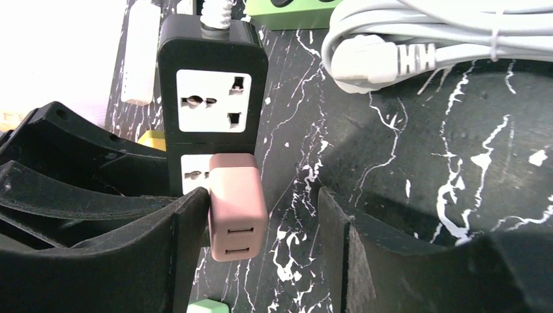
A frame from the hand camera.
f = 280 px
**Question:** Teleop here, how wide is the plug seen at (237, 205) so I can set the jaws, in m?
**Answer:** about 0.027 m

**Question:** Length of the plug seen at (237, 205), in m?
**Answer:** about 0.056 m

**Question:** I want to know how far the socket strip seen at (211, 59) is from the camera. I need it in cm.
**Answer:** about 12.2 cm

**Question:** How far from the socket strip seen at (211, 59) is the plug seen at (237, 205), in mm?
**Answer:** about 68 mm

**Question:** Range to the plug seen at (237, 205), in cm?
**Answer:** about 13.5 cm

